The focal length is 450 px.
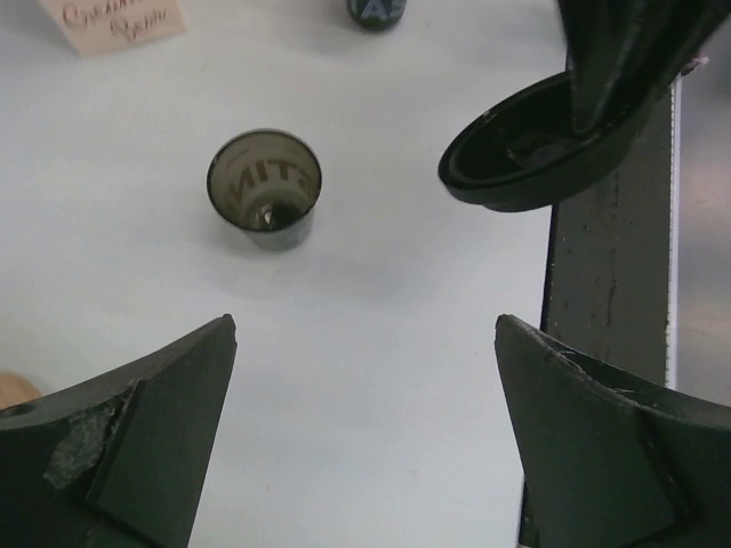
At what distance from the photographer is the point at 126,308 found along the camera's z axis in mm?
405

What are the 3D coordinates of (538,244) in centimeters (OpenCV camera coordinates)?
(17.0, -3.3, 44.7)

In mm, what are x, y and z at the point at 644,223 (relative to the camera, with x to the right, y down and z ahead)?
(284, -56, 456)

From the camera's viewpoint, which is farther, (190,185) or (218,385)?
(190,185)

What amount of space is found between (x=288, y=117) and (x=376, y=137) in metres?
0.095

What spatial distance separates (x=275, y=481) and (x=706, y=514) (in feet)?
1.202

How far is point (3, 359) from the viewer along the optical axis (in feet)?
1.270

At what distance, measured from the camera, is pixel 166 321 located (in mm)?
404

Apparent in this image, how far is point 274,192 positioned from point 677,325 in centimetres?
41.3

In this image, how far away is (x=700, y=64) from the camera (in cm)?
51.5

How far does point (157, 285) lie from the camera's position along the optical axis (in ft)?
1.352

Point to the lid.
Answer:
[525,148]

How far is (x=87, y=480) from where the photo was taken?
0.072 m

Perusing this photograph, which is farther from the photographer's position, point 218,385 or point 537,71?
point 537,71

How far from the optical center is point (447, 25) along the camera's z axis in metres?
0.511

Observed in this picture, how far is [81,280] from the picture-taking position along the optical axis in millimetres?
409

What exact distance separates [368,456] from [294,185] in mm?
253

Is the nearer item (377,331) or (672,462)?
(672,462)
